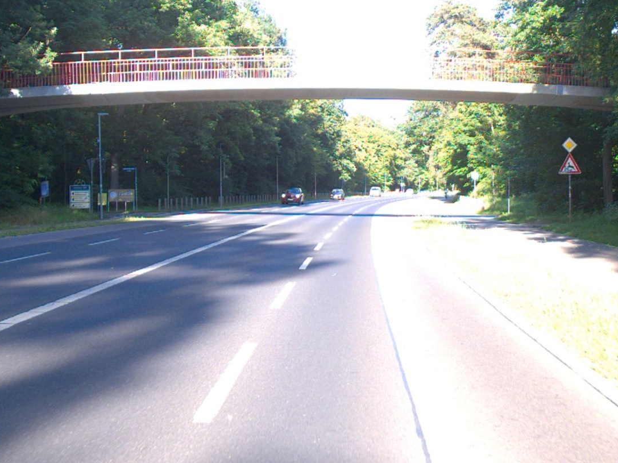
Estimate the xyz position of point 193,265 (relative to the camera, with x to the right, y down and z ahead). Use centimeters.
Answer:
(-232, 64, 1865)

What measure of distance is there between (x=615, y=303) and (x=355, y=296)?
12.2 feet

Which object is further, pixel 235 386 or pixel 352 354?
pixel 352 354

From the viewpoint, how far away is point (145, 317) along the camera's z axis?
11.2 metres

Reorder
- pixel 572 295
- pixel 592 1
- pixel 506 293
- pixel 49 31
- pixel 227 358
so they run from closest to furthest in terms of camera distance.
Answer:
pixel 227 358 → pixel 572 295 → pixel 506 293 → pixel 592 1 → pixel 49 31

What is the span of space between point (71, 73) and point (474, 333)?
133 feet

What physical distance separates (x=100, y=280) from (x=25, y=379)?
793 centimetres

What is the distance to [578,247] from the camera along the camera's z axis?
24.0 meters

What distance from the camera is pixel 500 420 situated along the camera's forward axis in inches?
249

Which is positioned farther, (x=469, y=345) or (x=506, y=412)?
(x=469, y=345)

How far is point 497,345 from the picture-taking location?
9.22m

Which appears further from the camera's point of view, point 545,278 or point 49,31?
point 49,31

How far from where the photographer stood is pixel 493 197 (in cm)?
7032

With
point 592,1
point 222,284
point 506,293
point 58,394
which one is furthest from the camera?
point 592,1

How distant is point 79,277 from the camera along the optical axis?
16.0m

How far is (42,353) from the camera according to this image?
878cm

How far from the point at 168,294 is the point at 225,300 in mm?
1152

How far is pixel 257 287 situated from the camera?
14623 mm

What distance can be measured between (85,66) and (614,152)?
25.5 m

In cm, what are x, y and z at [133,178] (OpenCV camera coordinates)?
(-1411, -409, 7520)

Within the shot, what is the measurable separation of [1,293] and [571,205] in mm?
35675

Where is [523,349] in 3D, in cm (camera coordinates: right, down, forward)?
(214, 112, 908)

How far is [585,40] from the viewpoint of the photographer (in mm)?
22306
